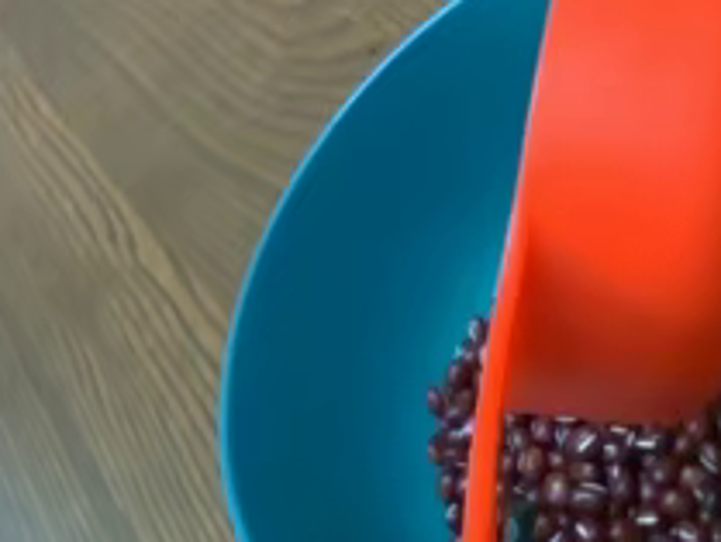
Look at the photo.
**Work out how far the surface at x=222, y=91 is from the camera's viewpoint.**
0.509 m or so.

**the depth at the surface at x=343, y=70?**
That's 0.461 m.

**Does the surface at x=643, y=277 or the surface at x=74, y=402 sit farther from the camera?**
The surface at x=74, y=402 is more distant.

